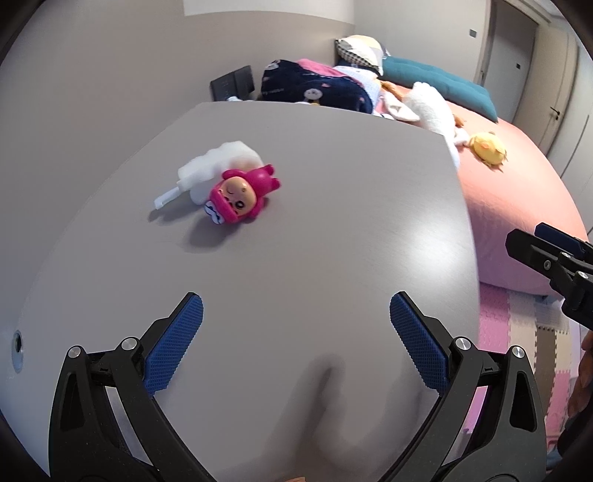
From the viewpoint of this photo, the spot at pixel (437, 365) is 6.1 cm away.
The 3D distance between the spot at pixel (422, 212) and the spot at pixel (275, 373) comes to 19.2 cm.
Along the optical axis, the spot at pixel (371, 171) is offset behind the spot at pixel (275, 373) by 11.7 cm.
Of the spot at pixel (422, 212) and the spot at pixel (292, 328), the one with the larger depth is the spot at pixel (422, 212).
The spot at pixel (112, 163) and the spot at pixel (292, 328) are 37.2 cm apart.
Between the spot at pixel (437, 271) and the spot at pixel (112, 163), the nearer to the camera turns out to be the spot at pixel (437, 271).
